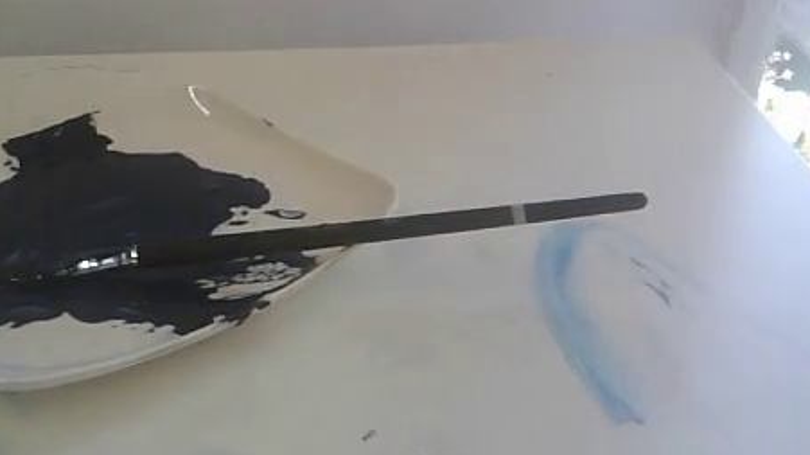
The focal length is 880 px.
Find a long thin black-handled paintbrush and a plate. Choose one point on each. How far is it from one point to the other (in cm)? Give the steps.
Long thin black-handled paintbrush: at (259, 243), depth ~ 44.2 cm
Plate: at (180, 164), depth ~ 53.3 cm
Difference in the image plane ~ 8.0 cm
Depth difference = 53.3 - 44.2 = 9.1 cm
Distance = sqrt(difference in the image plane**2 + depth difference**2) = sqrt(8.0**2 + 9.1**2) = 12.1 cm
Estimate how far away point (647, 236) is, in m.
0.462
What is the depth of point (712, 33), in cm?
72.9
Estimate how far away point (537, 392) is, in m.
0.367
